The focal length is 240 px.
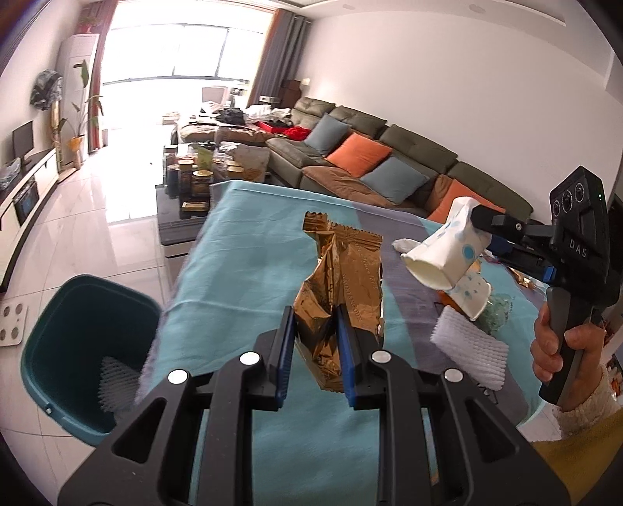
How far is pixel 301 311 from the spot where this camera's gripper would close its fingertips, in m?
0.02

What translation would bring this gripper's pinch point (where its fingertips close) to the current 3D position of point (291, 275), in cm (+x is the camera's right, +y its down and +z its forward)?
(-2.3, -1.0, 11.2)

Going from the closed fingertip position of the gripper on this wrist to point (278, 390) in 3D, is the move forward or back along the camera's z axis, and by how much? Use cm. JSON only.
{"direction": "back", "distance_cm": 6.4}

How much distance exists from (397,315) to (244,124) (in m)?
2.75

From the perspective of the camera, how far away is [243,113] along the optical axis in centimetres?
245.2

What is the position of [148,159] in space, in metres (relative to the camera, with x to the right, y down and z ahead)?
(-1.871, -1.035, 2.071)

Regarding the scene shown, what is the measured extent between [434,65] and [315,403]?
2466mm

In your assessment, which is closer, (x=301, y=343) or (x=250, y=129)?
(x=301, y=343)

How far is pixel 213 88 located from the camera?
8.715 feet

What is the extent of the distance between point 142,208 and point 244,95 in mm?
2694

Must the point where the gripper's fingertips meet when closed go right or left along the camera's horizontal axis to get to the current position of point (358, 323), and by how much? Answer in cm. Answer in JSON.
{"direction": "right", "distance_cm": 2.2}

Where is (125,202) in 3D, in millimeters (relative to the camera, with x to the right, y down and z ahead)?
(-1449, -372, 1387)

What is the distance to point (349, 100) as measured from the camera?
2.33m

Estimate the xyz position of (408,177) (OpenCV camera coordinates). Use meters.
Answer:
(0.668, -0.529, 1.564)

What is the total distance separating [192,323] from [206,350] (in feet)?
0.10

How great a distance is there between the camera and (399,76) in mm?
1774

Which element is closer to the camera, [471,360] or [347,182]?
[471,360]

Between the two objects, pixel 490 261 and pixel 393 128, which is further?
pixel 393 128

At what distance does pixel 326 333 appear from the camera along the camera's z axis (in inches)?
4.30

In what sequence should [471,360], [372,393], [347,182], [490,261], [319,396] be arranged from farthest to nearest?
[347,182]
[490,261]
[471,360]
[319,396]
[372,393]

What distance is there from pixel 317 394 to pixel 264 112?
3.00m

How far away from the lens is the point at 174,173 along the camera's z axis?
0.95m

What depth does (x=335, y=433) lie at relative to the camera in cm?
12.7

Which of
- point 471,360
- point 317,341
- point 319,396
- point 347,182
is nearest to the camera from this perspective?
point 317,341

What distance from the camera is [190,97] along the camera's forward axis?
324.6 cm

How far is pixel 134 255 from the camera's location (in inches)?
41.70

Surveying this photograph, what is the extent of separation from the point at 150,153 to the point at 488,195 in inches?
133.20
